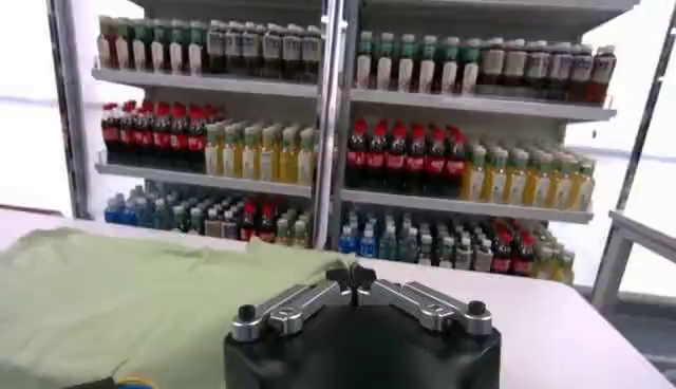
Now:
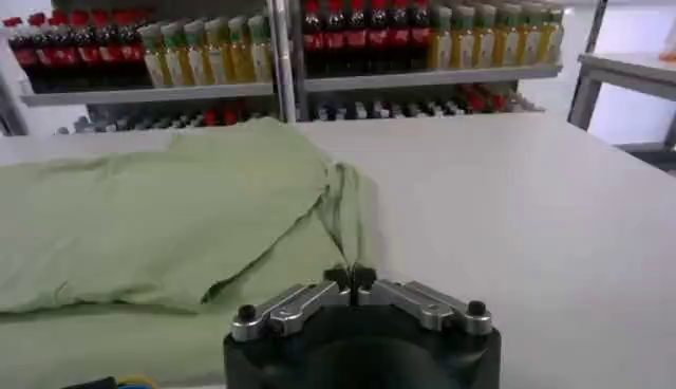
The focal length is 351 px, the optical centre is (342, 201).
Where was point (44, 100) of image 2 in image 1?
[113, 170]
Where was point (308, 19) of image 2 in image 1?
[354, 138]
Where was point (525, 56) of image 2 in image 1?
[556, 200]
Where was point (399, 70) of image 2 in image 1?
[432, 194]
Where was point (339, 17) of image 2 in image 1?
[382, 140]
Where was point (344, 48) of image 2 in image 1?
[383, 167]
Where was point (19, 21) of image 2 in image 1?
[115, 106]
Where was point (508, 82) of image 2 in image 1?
[538, 220]
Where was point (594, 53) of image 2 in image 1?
[624, 211]
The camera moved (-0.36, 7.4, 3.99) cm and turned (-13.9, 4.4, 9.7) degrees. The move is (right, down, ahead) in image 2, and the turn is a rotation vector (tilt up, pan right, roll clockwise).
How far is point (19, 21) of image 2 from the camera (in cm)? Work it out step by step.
In image 1: (115, 106)
Lens distortion: small
Without the rotation = (115, 106) rotated by (13.9, -4.4, -9.7) degrees = (28, 48)
Shift in y = 48 - 21 = 27 px
Pixels from centre = 48 - 201 = -153 px
Depth = (focal length × move down - pixels from centre × move ahead) / shift = (351 × 7.4 - (-153) × 3.99) / 27 = (2597.4 - (-610.47)) / 27 = 3207.87 / 27 = 118.8 cm
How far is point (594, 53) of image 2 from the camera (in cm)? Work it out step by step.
In image 1: (624, 211)
Lens distortion: small
Without the rotation = (624, 211) rotated by (13.9, -4.4, -9.7) degrees = (582, 82)
Shift in y = 82 - 53 = 29 px
Pixels from centre = 82 - 201 = -119 px
Depth = (focal length × move down - pixels from centre × move ahead) / shift = (351 × 7.4 - (-119) × 3.99) / 29 = (2597.4 - (-474.81)) / 29 = 3072.21 / 29 = 105.9 cm
